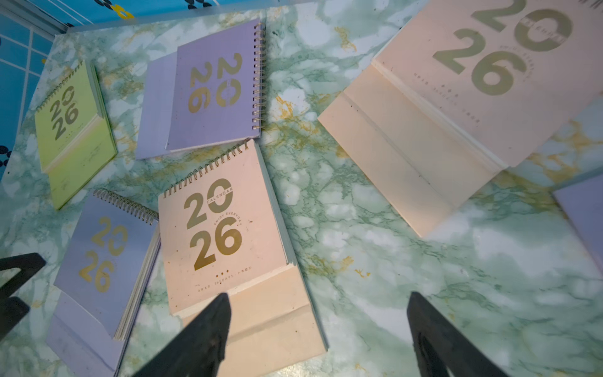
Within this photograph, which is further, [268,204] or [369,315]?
[268,204]

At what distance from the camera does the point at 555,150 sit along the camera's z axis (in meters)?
0.17

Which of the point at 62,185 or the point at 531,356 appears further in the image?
the point at 62,185

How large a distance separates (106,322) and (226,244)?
0.594 feet

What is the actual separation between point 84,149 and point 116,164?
82mm

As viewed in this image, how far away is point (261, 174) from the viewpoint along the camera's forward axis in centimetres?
22.5

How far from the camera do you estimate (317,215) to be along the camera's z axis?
0.699 feet

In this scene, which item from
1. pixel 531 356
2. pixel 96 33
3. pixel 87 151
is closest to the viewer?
pixel 531 356

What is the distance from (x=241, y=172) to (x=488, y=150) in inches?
9.09

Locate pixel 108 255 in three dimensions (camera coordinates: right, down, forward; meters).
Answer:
(-0.269, 0.086, 0.276)

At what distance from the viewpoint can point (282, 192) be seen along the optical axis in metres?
0.23

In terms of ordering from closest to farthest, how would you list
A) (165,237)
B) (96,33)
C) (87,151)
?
(165,237) → (87,151) → (96,33)

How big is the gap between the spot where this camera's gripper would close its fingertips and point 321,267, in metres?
0.11

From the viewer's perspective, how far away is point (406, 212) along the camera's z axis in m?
0.19

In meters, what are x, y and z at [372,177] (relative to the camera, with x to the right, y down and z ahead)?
(0.056, -0.007, 0.201)

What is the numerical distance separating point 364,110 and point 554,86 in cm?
14.4

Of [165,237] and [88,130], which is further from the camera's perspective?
[88,130]

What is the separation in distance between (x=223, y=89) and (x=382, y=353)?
0.31m

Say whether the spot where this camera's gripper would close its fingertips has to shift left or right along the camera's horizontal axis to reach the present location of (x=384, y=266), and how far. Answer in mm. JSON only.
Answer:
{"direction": "right", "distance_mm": 62}

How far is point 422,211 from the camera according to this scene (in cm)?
18.3

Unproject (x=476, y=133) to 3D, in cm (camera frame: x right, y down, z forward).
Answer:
(13.4, -3.9, 17.3)

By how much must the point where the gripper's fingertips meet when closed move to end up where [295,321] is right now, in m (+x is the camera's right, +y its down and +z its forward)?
(-0.017, 0.070, 0.103)

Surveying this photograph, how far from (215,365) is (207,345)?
0.040 ft

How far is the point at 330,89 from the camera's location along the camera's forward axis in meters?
0.23

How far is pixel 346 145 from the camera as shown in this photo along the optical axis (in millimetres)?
215

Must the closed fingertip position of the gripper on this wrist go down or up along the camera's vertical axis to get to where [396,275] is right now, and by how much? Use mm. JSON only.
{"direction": "down", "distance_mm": 22}

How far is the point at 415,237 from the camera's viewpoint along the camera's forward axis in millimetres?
183
